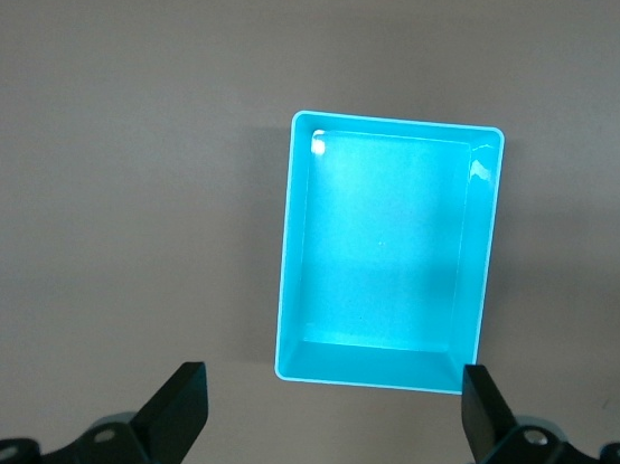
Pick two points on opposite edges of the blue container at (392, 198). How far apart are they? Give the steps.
Real size ≈ 24.5 cm
Edge pixels: (283, 244), (487, 261)
Size in pixels = √((487 - 283)² + (261 - 244)²) = 205 px
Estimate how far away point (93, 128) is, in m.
0.581
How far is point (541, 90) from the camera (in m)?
0.583
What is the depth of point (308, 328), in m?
0.620
